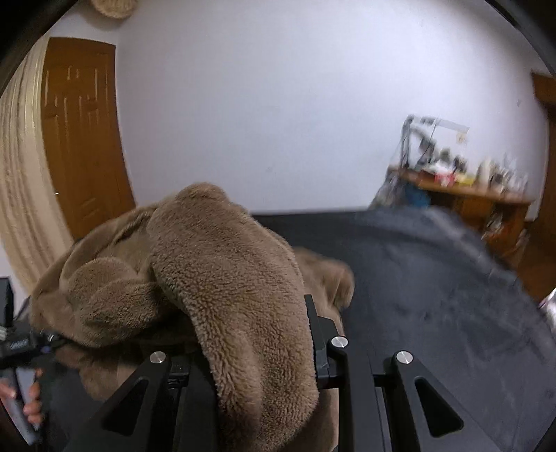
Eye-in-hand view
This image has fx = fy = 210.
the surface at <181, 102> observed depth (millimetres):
1222
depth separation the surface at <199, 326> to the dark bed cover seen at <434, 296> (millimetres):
162
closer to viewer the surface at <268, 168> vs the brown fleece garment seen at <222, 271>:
brown fleece garment seen at <222, 271>
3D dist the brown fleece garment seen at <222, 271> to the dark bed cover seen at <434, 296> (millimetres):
274
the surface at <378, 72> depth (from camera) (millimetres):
1048
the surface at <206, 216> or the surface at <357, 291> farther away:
surface at <357, 291>
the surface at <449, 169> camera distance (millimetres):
1126
